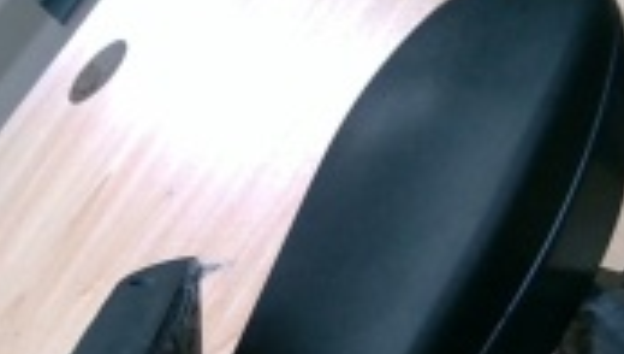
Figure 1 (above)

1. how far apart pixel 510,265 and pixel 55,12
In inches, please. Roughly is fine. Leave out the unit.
62
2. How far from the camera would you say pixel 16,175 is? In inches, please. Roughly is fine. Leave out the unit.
19
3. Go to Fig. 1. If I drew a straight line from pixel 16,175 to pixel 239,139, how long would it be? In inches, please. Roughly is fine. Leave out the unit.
8
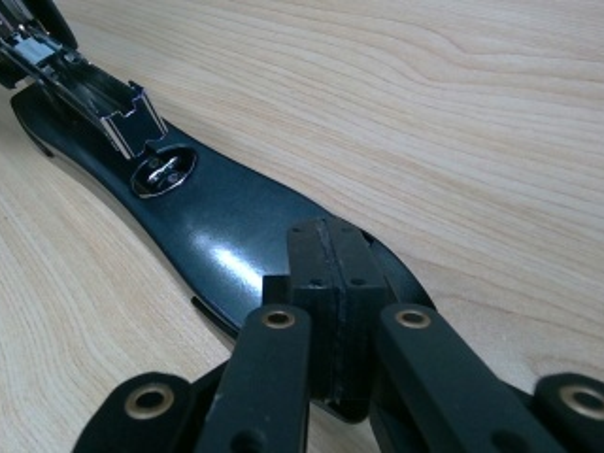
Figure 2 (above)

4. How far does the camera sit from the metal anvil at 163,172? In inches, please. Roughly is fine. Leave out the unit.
6
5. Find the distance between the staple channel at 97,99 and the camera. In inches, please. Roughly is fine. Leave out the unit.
6
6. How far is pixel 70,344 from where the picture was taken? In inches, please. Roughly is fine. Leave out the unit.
5
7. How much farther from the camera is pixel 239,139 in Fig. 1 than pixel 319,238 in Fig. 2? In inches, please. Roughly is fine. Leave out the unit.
10
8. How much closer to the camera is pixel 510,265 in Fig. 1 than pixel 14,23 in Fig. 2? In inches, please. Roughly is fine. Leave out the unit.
5
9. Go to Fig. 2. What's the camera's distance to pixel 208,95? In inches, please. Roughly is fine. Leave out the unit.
8
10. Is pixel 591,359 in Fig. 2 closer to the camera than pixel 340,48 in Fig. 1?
yes
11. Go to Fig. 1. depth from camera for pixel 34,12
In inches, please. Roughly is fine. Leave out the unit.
60
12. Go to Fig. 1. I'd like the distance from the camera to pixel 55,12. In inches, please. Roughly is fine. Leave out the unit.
61
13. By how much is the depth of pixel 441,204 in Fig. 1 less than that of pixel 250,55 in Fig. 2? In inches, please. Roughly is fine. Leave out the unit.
6
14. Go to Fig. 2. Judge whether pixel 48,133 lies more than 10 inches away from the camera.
no
